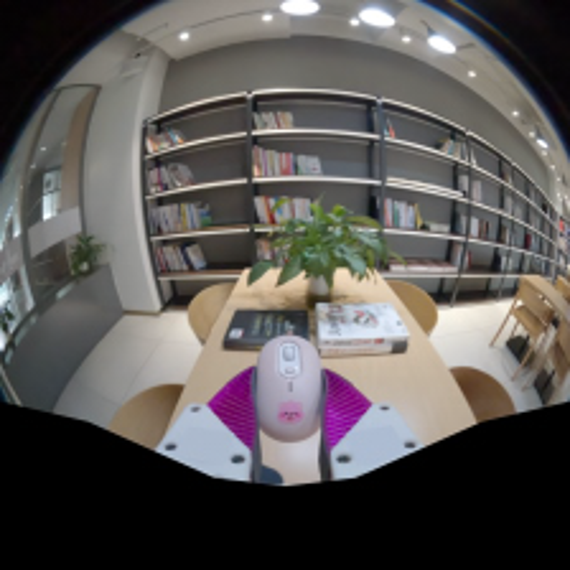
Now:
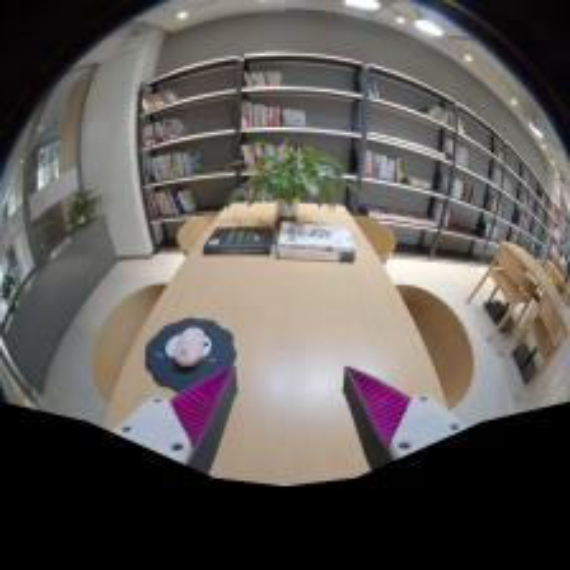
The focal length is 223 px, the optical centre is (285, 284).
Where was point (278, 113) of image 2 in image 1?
[292, 160]
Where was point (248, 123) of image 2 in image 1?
[260, 172]
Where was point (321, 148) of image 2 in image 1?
[340, 199]
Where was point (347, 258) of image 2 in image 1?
[399, 348]
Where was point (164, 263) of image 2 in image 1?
[173, 322]
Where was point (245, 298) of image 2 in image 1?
hidden
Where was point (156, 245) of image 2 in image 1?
[164, 302]
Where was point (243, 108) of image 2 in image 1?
[253, 154]
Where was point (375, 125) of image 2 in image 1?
[392, 169]
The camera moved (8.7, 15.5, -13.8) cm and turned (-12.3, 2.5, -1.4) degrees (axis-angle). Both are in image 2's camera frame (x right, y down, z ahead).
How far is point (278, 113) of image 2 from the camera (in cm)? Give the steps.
Match in image 1: (292, 160)
Lens distortion: too large to triangulate
Estimated depth ~ 159.7 cm
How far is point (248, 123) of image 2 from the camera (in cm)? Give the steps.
Match in image 1: (260, 172)
Lens distortion: too large to triangulate
Estimated depth ~ 161.8 cm
